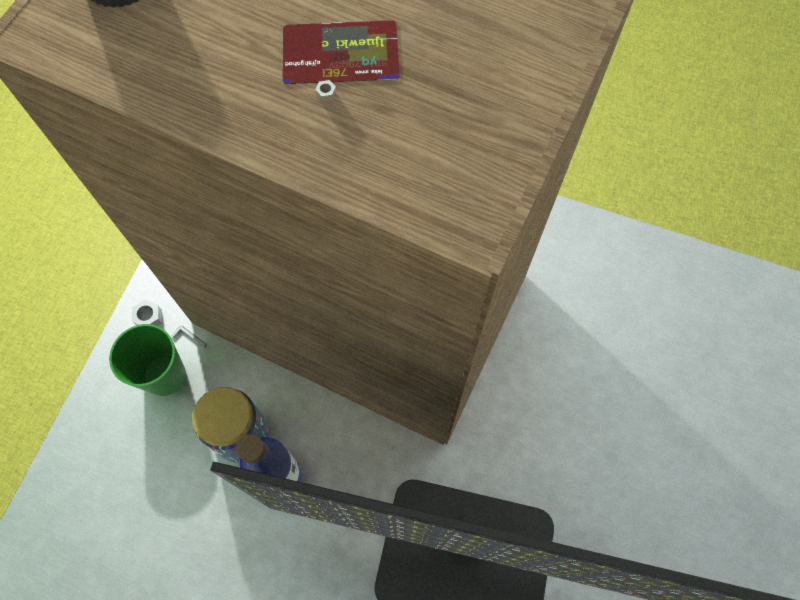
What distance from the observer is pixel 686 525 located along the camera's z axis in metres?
1.024

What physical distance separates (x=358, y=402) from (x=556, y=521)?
318 millimetres

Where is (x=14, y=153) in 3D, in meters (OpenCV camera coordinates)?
(-1.011, -0.384, 1.968)

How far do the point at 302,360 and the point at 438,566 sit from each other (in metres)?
0.327

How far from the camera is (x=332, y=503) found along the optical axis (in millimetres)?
654

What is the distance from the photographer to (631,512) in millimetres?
1030

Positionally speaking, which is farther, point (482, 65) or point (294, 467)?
point (294, 467)

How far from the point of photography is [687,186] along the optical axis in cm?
192.7

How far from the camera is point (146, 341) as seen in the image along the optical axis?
41.63 inches

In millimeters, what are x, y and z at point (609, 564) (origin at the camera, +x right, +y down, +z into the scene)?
(169, 214, 607)

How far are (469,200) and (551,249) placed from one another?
2.248 ft

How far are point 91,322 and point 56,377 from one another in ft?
0.489

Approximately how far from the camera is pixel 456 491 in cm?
103.1

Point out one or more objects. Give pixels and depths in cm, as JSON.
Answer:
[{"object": "bottle", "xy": [267, 457], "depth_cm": 86.4}]

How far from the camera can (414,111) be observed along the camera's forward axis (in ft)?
1.780

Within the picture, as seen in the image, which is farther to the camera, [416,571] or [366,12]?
[416,571]

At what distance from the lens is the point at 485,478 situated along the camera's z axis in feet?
3.436

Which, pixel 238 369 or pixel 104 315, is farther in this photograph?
pixel 104 315
